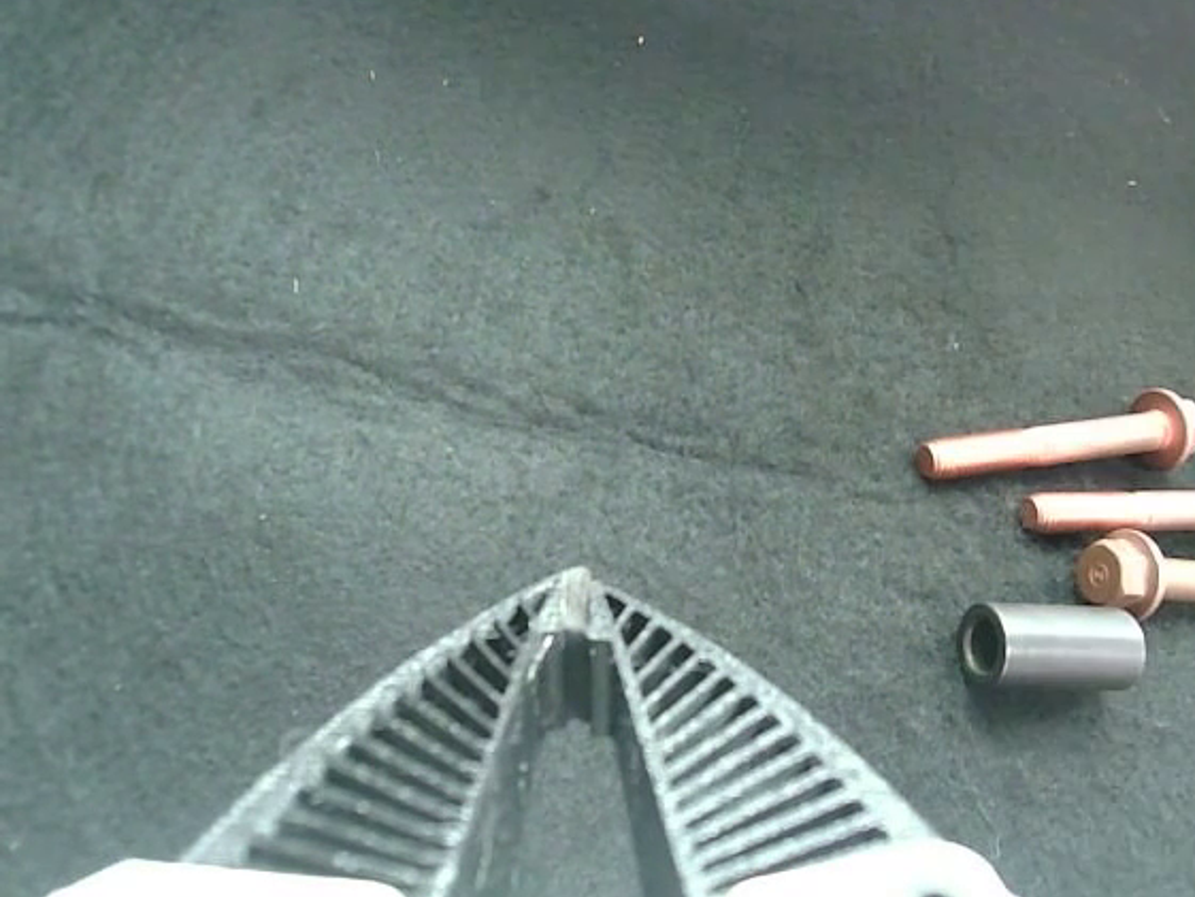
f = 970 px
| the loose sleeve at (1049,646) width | 1.6 centimeters. |
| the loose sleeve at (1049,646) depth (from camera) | 19.0 centimeters. |
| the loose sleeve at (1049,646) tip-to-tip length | 3.6 centimeters. |
